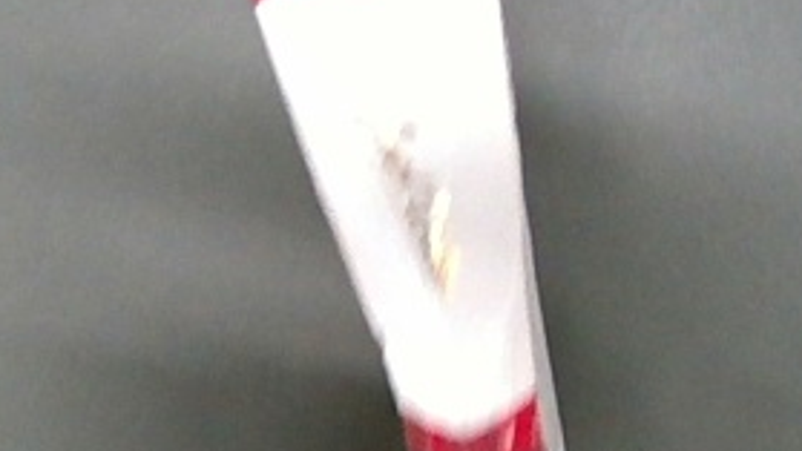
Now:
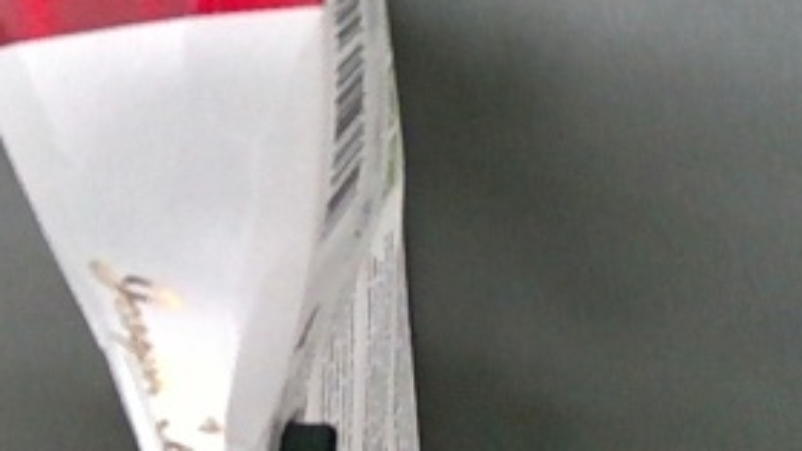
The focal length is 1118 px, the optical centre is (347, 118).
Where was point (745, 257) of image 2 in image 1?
[788, 192]
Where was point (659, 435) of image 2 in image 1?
[727, 338]
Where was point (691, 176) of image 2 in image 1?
[742, 131]
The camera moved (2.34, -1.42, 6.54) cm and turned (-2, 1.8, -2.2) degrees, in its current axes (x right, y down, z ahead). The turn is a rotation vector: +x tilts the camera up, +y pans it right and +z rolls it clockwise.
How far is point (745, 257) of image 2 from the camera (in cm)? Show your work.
Same point in image 1: (788, 192)
Lens distortion: small
With the camera's turn undone = (788, 192) rotated by (2, -1.8, 2.2) degrees = (745, 168)
Disparity in y = 168 − 257 = -89 px
Pixels from centre = 168 − 118 = 50 px
Depth = (focal length × move down − pixels from centre × move ahead) ÷ disparity = (1118 × (-1.42) − 50 × 6.54) ÷ (-89) = (-1587.56 − 327) ÷ (-89) = -1914.56 ÷ (-89) = 21.5 cm
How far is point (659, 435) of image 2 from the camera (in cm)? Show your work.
Same point in image 1: (727, 338)
Lens distortion: small
With the camera's turn undone = (727, 338) rotated by (2, -1.8, 2.2) degrees = (678, 309)
Disparity in y = 309 − 435 = -126 px
Pixels from centre = 309 − 118 = 191 px
Depth = (focal length × move down − pixels from centre × move ahead) ÷ disparity = (1118 × (-1.42) − 191 × 6.54) ÷ (-126) = (-1587.56 − 1249.14) ÷ (-126) = -2836.7 ÷ (-126) = 22.5 cm
